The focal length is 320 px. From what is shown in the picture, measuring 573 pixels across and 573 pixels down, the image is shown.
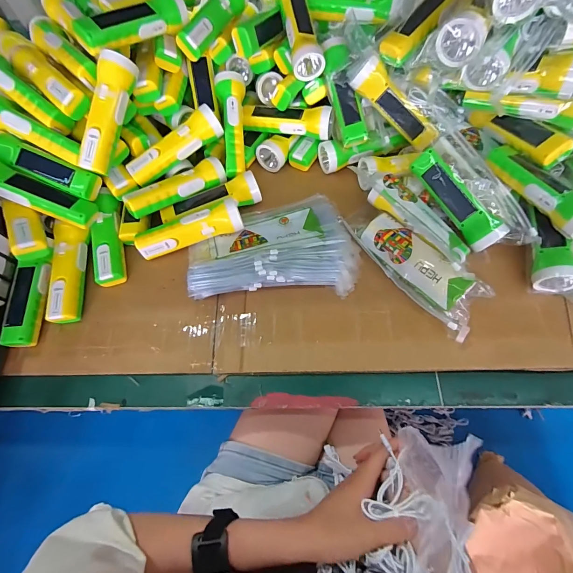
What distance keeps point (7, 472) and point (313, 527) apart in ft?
4.398

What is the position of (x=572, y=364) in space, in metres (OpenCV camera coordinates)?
(0.369, 0.101, 0.409)

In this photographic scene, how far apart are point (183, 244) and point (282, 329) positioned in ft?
0.688

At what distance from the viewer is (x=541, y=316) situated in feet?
1.442

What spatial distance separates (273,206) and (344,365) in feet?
0.965

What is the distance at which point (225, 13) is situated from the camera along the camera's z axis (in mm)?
527

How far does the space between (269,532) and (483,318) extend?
378 millimetres

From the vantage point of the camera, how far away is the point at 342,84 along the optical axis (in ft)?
1.721

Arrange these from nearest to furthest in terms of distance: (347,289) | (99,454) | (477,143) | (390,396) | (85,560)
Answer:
(85,560) < (390,396) < (347,289) < (477,143) < (99,454)

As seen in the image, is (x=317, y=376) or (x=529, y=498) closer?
(x=317, y=376)

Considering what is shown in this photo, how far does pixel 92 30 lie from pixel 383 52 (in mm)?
413

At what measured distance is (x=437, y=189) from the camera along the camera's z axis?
478mm

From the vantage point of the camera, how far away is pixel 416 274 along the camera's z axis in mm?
446

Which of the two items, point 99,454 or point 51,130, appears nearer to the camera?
point 51,130

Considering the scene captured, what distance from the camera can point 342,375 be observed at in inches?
17.31

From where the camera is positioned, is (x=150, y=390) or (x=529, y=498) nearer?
(x=150, y=390)

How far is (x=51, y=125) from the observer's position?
0.473 m

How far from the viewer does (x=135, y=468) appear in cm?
108.5

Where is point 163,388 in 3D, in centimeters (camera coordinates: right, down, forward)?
(-17.3, 14.4, 44.5)

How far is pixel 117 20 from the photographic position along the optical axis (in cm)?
45.8

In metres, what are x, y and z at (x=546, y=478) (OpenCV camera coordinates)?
(0.831, 0.612, 1.011)

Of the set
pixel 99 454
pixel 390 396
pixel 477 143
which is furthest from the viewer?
pixel 99 454

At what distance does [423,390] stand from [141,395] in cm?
38.9
